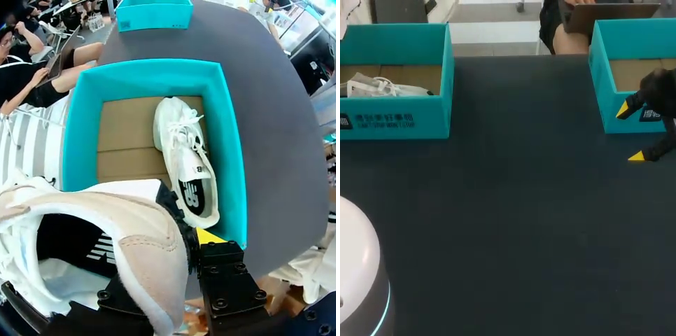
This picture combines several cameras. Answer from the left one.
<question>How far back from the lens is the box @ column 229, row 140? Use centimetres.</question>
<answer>25.0 centimetres</answer>
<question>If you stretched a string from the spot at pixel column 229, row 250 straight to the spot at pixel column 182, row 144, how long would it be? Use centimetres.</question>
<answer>21.3 centimetres</answer>
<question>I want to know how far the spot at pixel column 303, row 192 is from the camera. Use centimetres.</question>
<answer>37.0 centimetres</answer>
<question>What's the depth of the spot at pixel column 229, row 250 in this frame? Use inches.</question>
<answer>2.7 inches</answer>
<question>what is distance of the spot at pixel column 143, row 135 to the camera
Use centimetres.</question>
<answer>35.4 centimetres</answer>
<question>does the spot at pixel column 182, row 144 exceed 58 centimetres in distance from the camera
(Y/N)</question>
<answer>N</answer>
